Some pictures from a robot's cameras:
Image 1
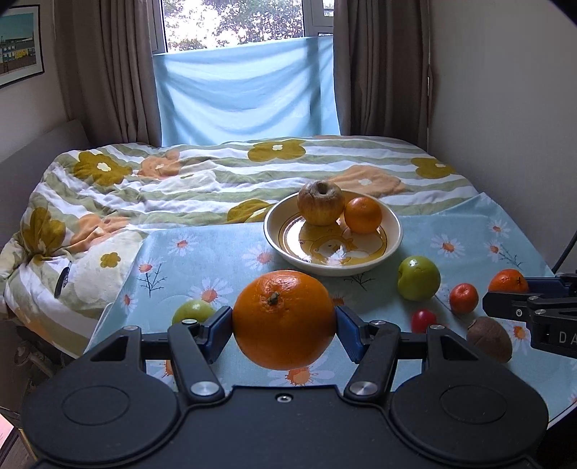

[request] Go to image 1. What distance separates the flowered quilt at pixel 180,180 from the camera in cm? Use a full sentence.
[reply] The estimated depth of the flowered quilt at pixel 180,180 from the camera is 103.0 centimetres.
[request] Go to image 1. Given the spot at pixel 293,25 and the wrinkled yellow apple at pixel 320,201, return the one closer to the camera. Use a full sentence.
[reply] Of the two, the spot at pixel 293,25 and the wrinkled yellow apple at pixel 320,201, the one nearest the camera is the wrinkled yellow apple at pixel 320,201.
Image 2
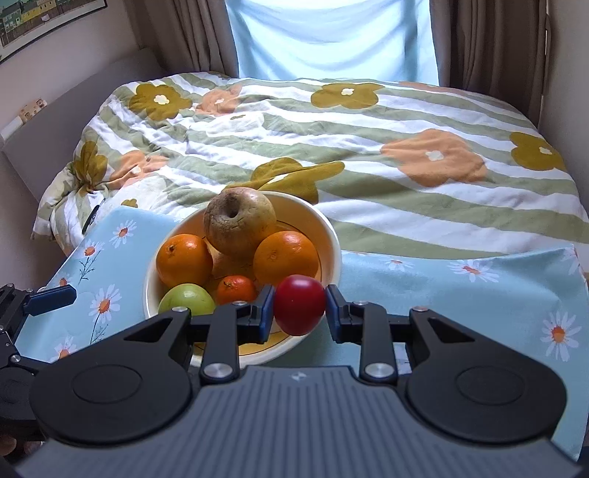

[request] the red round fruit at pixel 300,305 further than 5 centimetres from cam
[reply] yep
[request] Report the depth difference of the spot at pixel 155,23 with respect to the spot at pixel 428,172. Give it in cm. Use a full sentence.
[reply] Along the optical axis, the spot at pixel 155,23 is offset behind the spot at pixel 428,172 by 54.4 centimetres.
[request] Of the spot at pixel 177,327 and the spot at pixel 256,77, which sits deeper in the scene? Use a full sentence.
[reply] Of the spot at pixel 177,327 and the spot at pixel 256,77, the one farther from the camera is the spot at pixel 256,77.
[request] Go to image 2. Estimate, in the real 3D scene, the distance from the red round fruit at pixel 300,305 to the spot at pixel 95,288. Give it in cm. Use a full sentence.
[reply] From the red round fruit at pixel 300,305 to the spot at pixel 95,288 it is 33.7 centimetres.
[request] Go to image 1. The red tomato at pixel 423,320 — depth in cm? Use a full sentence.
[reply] The z-distance from the camera to the red tomato at pixel 423,320 is 25.4 centimetres.
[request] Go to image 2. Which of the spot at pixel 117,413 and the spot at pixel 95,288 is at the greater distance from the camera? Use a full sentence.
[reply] Comparing the spot at pixel 95,288 and the spot at pixel 117,413, the more distant object is the spot at pixel 95,288.
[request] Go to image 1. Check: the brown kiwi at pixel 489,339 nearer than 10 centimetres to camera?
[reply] nope
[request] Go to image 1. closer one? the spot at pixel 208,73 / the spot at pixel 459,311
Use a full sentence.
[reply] Comparing the spot at pixel 208,73 with the spot at pixel 459,311, the nearer to the camera is the spot at pixel 459,311.
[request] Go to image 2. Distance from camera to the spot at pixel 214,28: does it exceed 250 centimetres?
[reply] nope
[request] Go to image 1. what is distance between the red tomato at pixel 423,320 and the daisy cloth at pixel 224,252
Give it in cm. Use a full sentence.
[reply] The distance separating the red tomato at pixel 423,320 and the daisy cloth at pixel 224,252 is roughly 28.8 centimetres.
